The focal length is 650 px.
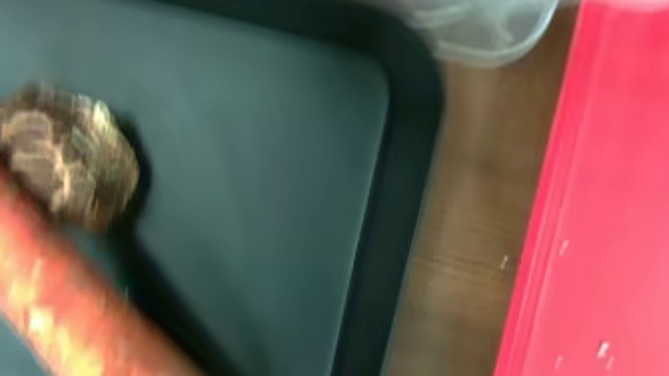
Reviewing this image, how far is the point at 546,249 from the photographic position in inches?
8.71

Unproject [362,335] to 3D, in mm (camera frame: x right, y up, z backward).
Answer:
(10, -49, -214)

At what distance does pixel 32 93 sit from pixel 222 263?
75mm

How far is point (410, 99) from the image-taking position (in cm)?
20.1

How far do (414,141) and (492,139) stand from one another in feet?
0.115

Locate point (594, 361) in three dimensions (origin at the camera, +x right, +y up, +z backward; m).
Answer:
(0.095, -0.063, -0.226)

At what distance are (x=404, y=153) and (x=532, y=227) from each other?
5.6 centimetres

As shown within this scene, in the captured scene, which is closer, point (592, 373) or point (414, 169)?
point (414, 169)

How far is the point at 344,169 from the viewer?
216 millimetres

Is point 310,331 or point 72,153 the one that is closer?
point 72,153

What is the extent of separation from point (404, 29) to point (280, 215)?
0.074m

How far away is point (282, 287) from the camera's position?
22.0 cm

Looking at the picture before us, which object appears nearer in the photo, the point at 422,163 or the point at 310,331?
the point at 422,163

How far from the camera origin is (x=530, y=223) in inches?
8.70

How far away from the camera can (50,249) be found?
0.175 metres

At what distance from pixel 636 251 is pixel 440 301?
7.3 cm

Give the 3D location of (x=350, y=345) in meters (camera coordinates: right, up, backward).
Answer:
(0.006, -0.054, -0.219)

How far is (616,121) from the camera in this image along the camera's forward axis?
8.54 inches

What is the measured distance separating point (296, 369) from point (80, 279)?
0.264ft

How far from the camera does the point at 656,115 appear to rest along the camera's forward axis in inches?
8.55

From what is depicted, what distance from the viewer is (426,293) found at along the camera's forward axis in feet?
0.730
